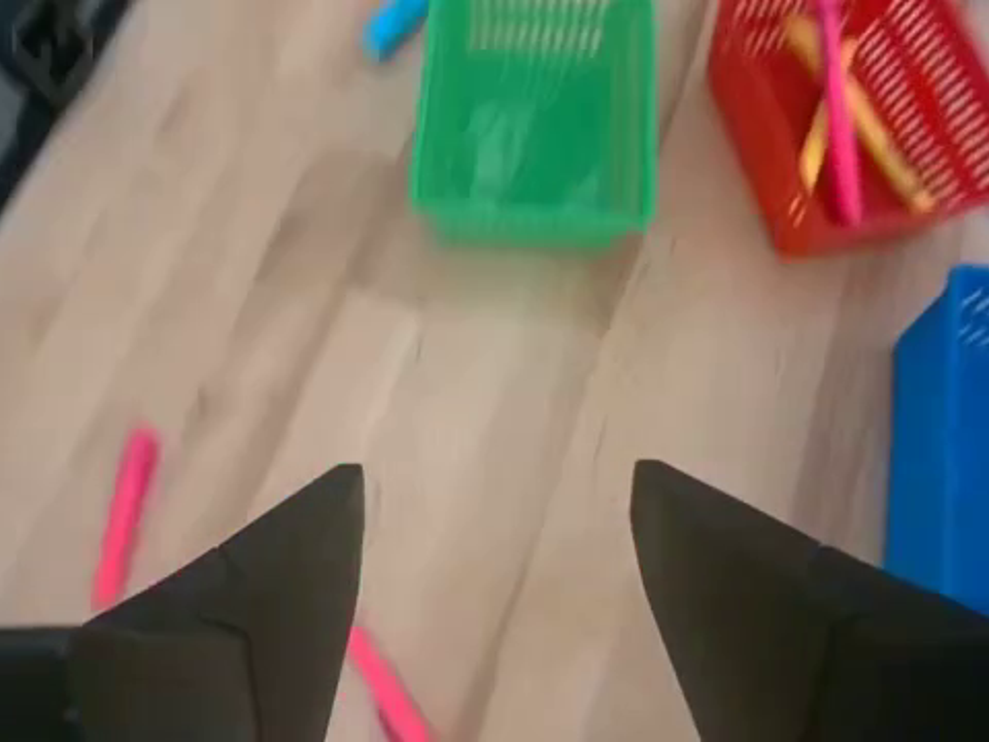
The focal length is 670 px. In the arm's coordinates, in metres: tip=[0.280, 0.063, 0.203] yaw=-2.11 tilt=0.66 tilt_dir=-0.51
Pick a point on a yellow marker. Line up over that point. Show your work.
Yellow marker: pixel (808, 42)
Where the gripper would land: (468, 549)
Offset right in the image ~ 0.189 m
Offset up in the image ~ 0.270 m
Image right, in the arm's axes = (cos(yaw), sin(yaw)) = (cos(-2.11), sin(-2.11)) = (-0.513, -0.858)
Image up, in the arm's axes = (-sin(yaw), cos(yaw)) = (0.858, -0.513)
Move = offset right * image right + offset up * image up = 0.189 * (-0.513, -0.858) + 0.270 * (0.858, -0.513) = (0.135, -0.301) m
Target = tip + move = (0.280, 0.063) + (0.135, -0.301) = (0.415, -0.238) m
Length of the move = sqrt(0.135**2 + (-0.301)**2) = 0.330 m
Already lined up (within 0.02 m)? 0.330 >= 0.02, so no
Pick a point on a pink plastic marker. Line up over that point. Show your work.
Pink plastic marker: pixel (141, 450)
Where the gripper would land: (468, 549)
Offset right in the image ~ -0.162 m
Offset up in the image ~ 0.047 m
Image right, in the arm's axes = (cos(yaw), sin(yaw)) = (cos(-2.11), sin(-2.11)) = (-0.513, -0.858)
Image up, in the arm's axes = (-sin(yaw), cos(yaw)) = (0.858, -0.513)
Move = offset right * image right + offset up * image up = -0.162 * (-0.513, -0.858) + 0.047 * (0.858, -0.513) = (0.123, 0.115) m
Target = tip + move = (0.280, 0.063) + (0.123, 0.115) = (0.403, 0.178) m
Length of the move = sqrt(0.123**2 + 0.115**2) = 0.168 m
Already lined up (within 0.02 m)? 0.168 >= 0.02, so no
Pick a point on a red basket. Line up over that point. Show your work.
Red basket: pixel (919, 69)
Where the gripper would land: (468, 549)
Offset right in the image ~ 0.241 m
Offset up in the image ~ 0.246 m
Image right, in the arm's axes = (cos(yaw), sin(yaw)) = (cos(-2.11), sin(-2.11)) = (-0.513, -0.858)
Image up, in the arm's axes = (-sin(yaw), cos(yaw)) = (0.858, -0.513)
Move = offset right * image right + offset up * image up = 0.241 * (-0.513, -0.858) + 0.246 * (0.858, -0.513) = (0.087, -0.333) m
Target = tip + move = (0.280, 0.063) + (0.087, -0.333) = (0.367, -0.270) m
Length of the move = sqrt(0.087**2 + (-0.333)**2) = 0.344 m
Already lined up (within 0.02 m)? 0.344 >= 0.02, so no
